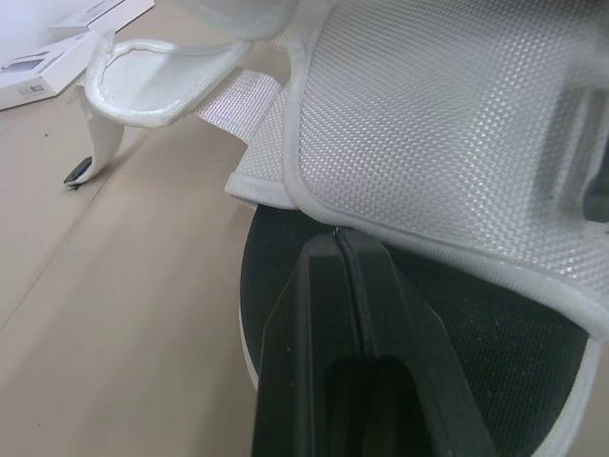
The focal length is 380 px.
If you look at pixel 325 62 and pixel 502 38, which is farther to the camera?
pixel 325 62

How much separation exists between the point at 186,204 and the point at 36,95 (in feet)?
1.052

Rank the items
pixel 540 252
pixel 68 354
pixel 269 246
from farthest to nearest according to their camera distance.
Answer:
1. pixel 68 354
2. pixel 269 246
3. pixel 540 252

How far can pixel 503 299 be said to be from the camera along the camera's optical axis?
81mm

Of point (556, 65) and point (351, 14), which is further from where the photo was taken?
point (351, 14)

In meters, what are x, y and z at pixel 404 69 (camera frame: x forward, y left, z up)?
(0.101, -0.027, 0.043)

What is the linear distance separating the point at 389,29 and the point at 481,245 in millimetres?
68

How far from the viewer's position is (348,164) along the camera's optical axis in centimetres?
9.7

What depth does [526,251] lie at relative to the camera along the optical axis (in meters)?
0.076

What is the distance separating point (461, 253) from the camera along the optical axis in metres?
0.080

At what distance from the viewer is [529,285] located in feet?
0.252

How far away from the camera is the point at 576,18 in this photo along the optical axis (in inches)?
3.11

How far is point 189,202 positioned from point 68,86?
309 millimetres

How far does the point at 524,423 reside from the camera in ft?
0.245

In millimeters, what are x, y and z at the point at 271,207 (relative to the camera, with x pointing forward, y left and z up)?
(114, 10, 7)

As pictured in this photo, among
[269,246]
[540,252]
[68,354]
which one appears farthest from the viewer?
[68,354]

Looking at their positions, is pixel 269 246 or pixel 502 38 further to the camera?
pixel 269 246

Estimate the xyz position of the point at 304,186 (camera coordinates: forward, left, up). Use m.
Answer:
(0.103, 0.001, 0.012)

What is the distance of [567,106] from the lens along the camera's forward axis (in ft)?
0.265

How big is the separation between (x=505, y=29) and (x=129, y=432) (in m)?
0.147

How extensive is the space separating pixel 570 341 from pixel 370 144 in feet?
0.204

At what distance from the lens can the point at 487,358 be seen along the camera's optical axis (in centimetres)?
7.8

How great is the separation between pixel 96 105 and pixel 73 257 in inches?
3.01
